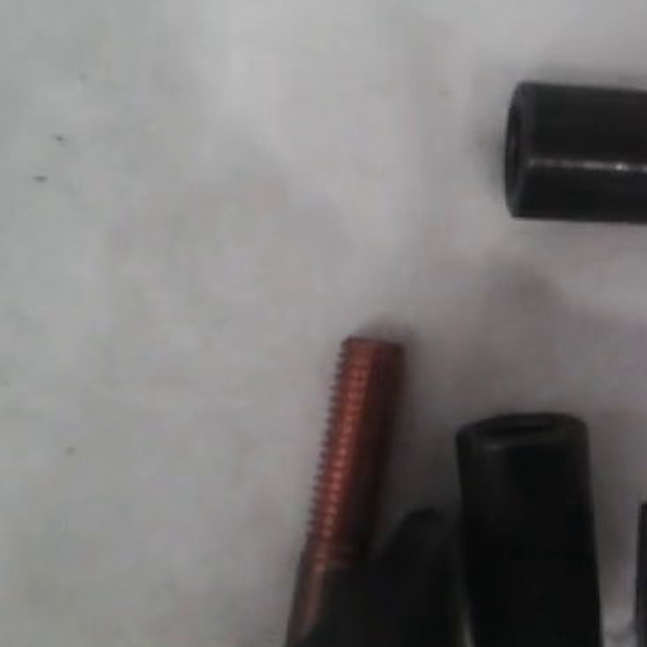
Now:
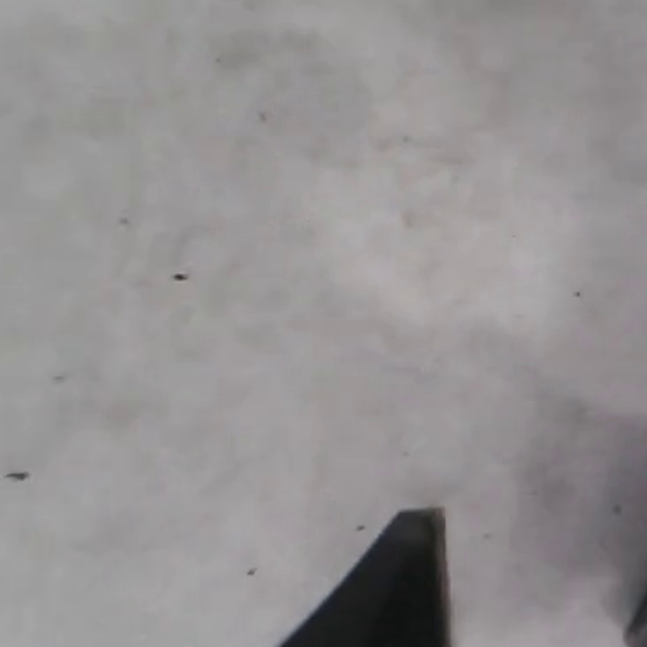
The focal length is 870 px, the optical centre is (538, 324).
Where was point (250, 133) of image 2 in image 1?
out of view
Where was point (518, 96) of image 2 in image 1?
out of view
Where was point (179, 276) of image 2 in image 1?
out of view
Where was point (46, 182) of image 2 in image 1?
out of view
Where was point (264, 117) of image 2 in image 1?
out of view
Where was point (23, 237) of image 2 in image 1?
out of view
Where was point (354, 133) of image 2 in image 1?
out of view
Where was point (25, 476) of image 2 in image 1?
out of view
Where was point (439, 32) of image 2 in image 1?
out of view
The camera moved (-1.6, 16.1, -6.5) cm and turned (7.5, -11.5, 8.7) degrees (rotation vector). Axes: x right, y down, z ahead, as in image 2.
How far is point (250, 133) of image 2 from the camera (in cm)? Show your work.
Match in image 1: out of view, so can't triangulate
Estimated depth ≈ 18.2 cm
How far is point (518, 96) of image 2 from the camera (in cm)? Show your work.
Match in image 1: out of view, so can't triangulate
Estimated depth ≈ 18.3 cm
